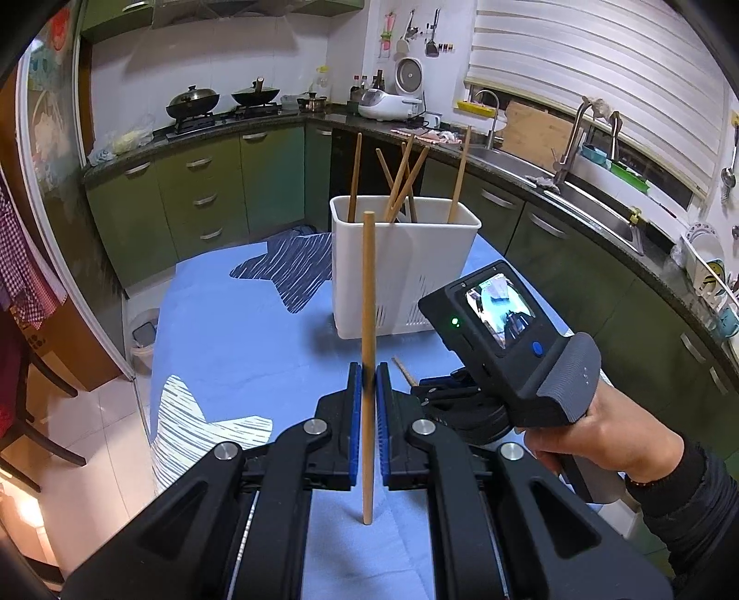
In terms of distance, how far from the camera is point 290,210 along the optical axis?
1732 millimetres

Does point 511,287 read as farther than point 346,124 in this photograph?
No

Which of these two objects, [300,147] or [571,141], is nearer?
[571,141]

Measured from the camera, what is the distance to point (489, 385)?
0.154 m

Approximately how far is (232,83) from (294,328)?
194.7cm

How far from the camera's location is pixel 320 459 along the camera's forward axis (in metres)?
0.070

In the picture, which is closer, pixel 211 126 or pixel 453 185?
pixel 453 185

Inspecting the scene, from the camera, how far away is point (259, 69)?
4.439 feet

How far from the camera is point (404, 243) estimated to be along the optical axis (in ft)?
0.824

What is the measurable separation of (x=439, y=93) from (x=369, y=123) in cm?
50.3

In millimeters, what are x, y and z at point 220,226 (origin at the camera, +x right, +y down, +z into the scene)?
(-853, -439, 1457)

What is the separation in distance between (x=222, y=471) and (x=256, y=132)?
5.274ft

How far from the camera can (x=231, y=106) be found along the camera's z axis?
55.90 inches

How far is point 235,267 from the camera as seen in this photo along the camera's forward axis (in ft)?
1.392

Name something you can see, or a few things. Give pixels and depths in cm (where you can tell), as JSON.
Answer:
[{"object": "plain upright chopstick", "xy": [367, 323]}, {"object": "white utensil holder", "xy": [404, 263], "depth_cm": 26.9}]

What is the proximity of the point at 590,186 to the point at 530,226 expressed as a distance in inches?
22.77

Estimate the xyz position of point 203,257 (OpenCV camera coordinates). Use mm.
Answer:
(-289, -79, 439)

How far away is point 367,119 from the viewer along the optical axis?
1.278 meters
